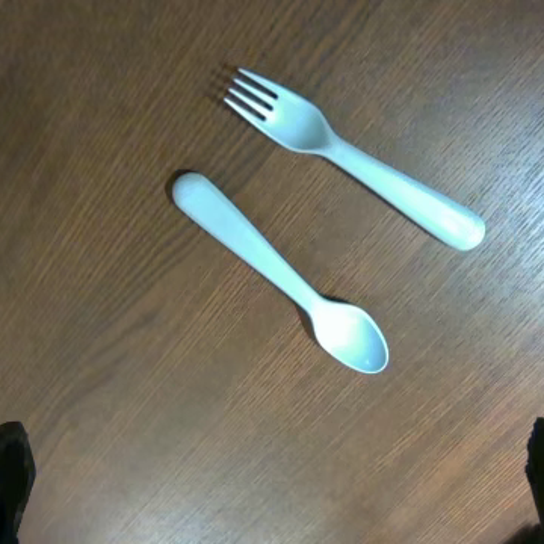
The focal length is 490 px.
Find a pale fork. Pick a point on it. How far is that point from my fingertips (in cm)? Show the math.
Where the fingertips would meet: pixel (266, 450), depth ≈ 9.5 cm
Pale fork: pixel (283, 114), depth ≈ 25.0 cm
Forward = object depth - fingertip depth = 25.0 - 9.5 = 15.5 cm
Right of the fingertips ≈ 0.8 cm
Down from the fingertips ≈ -11.4 cm
Straight-line distance = √(forward² + right² + down²) = √(15.5² + 0.8² + (-11.4)²) = 19.3 cm
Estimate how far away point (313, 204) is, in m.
0.271
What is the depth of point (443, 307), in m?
0.295
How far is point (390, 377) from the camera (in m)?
0.311
